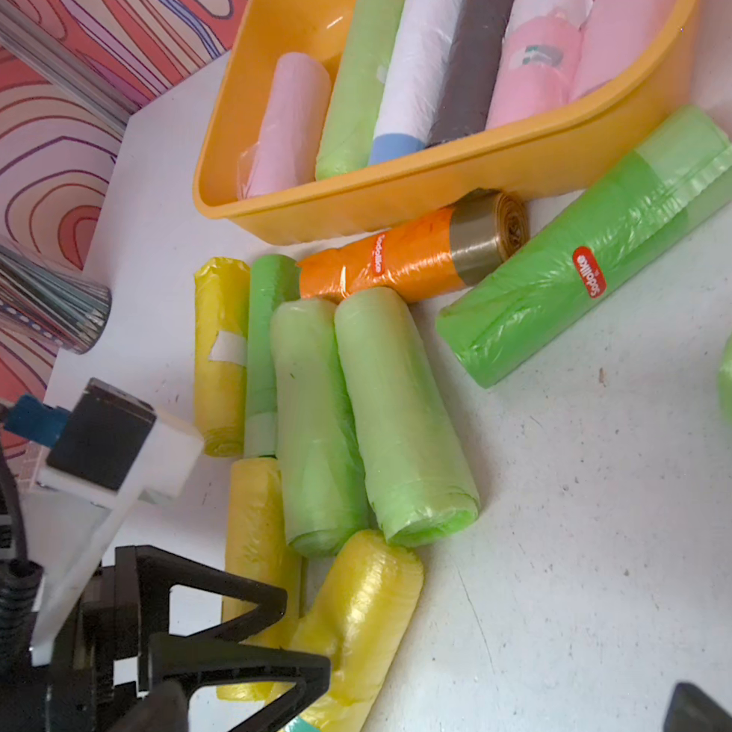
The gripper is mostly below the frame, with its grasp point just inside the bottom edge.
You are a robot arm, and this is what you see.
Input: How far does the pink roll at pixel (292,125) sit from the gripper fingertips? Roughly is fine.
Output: 0.42 metres
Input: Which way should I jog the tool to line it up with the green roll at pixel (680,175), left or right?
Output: Right
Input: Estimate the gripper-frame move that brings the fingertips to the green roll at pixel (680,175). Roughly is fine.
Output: Right 0.11 metres, then up 0.08 metres, then forward 0.18 metres
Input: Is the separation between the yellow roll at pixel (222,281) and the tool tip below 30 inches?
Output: Yes
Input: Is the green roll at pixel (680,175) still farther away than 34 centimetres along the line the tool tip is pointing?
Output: No
